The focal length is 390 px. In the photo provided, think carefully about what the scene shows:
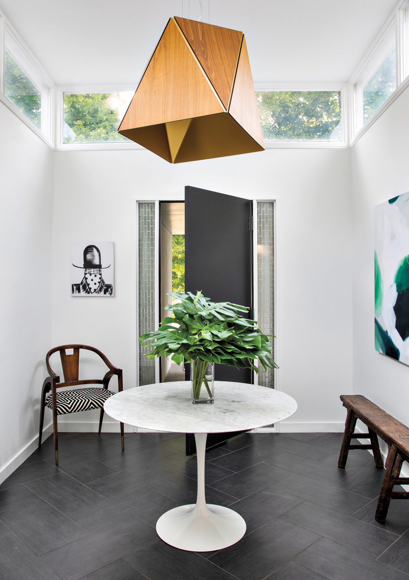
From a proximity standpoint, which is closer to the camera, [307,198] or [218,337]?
[218,337]

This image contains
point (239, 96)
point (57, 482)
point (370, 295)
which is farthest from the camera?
point (370, 295)

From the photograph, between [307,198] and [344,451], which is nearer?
[344,451]

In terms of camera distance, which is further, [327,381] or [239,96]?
[327,381]

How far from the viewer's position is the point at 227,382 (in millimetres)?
2547

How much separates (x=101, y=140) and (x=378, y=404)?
3.52 metres

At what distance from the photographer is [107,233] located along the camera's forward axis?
12.7 ft

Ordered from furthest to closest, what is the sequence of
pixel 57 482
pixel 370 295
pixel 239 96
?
pixel 370 295
pixel 57 482
pixel 239 96

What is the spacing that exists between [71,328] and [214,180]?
6.69ft

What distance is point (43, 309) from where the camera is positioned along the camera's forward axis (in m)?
3.64

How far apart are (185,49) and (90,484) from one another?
2.70 metres

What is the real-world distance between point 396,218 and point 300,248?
3.78 ft

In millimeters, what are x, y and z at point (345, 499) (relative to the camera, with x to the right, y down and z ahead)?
(914, 1358, 2520)

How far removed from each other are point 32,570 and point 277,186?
11.3 ft

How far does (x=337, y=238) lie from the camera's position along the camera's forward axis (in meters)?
3.82

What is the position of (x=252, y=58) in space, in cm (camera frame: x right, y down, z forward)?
(43, -204, 343)

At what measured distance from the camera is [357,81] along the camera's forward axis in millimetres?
3670

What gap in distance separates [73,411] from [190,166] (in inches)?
97.5

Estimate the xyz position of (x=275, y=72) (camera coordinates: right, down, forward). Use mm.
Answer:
(667, -2042, 3660)

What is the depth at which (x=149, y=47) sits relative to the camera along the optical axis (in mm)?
3219

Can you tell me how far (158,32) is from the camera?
9.92 feet

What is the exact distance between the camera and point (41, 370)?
3.59 meters

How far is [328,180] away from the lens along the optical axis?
3.83 m
